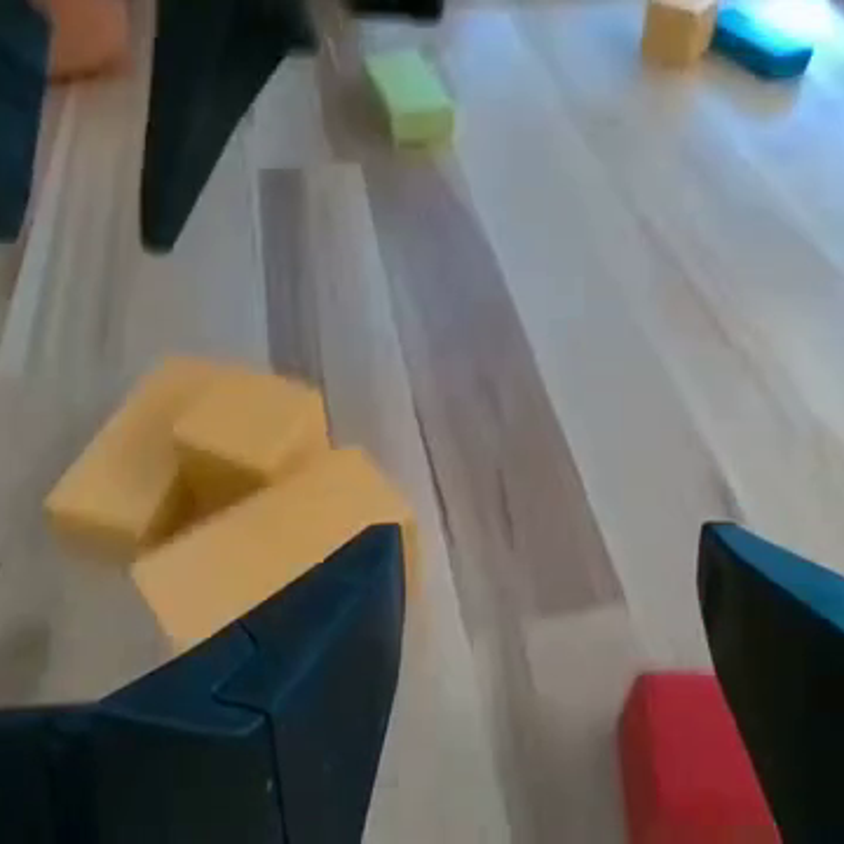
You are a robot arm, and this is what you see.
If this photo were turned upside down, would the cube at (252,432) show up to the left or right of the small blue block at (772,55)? right
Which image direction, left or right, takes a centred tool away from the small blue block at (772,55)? left
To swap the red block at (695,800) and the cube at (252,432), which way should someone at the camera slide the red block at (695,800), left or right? left
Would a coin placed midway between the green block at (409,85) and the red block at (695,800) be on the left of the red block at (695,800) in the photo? yes
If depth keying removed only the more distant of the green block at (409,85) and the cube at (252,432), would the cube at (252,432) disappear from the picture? no
